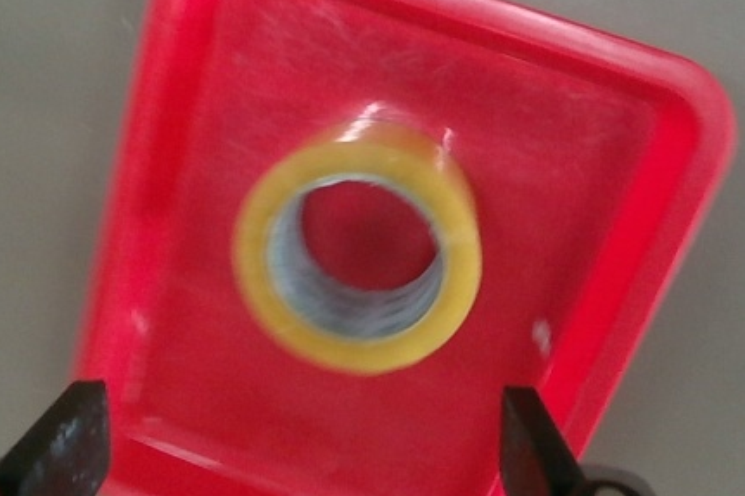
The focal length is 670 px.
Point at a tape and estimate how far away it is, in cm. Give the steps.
Location: (341, 327)
Edges: (254, 317), (468, 189)
Apparent size = √((468 - 254)² + (317 - 189)²) = 249 px
Real size ≈ 11.7 cm
Depth = focal length · real size / apparent size = 670 · 11.7 / 249 = 31.5 cm
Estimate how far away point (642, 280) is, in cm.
30.8
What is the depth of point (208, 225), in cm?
36.4
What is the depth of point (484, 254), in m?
0.34
